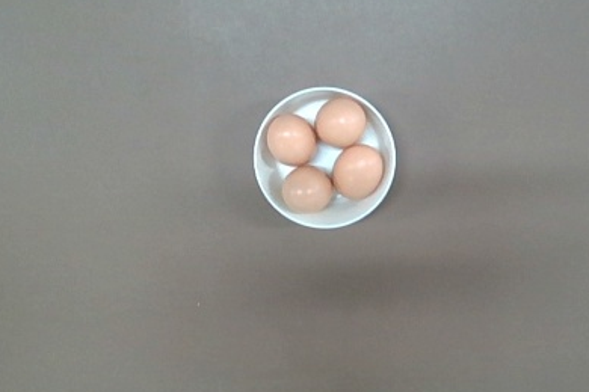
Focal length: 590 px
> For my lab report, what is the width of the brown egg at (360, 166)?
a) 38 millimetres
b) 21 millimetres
a
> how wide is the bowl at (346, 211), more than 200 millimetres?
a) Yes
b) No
b
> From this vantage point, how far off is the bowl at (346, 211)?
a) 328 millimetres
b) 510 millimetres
b
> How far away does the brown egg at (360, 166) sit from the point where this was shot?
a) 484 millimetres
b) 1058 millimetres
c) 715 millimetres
a
